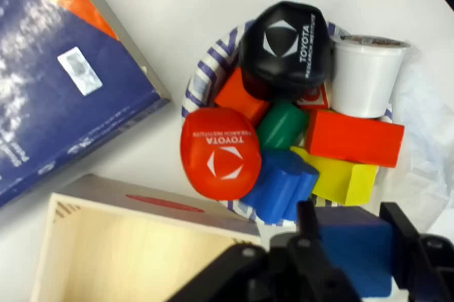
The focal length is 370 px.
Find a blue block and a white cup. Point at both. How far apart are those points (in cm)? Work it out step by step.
Blue block: at (355, 233), depth ≈ 14.7 cm
White cup: at (369, 55), depth ≈ 22.6 cm
Gap in the image plane ≈ 10.1 cm
Depth gap = 22.6 - 14.7 = 7.9 cm
Straight-line distance = √(gap in the image plane² + depth gap²) = √(10.1² + 7.9²) = 12.8 cm
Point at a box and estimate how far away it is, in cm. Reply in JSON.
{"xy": [135, 236], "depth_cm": 30.0}
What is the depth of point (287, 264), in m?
0.122
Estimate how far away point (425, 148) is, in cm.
29.6
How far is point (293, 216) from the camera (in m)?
0.268
